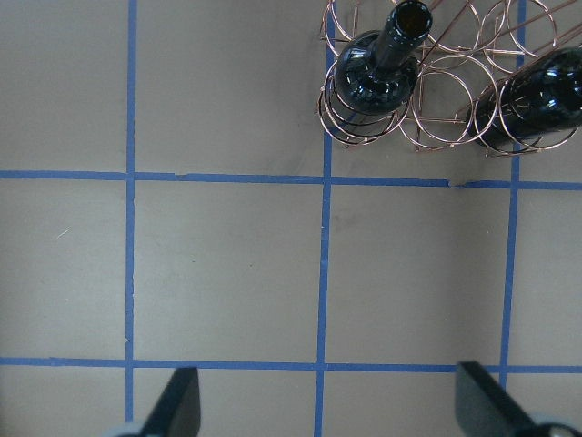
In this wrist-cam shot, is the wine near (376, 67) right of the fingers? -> Yep.
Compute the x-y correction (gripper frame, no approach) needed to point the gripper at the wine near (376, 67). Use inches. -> 2.1 to the right; 6.3 up
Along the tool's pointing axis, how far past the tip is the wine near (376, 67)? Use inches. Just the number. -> 7.4
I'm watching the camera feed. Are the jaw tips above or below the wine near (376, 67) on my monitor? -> Below.
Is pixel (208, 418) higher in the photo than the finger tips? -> Nope.
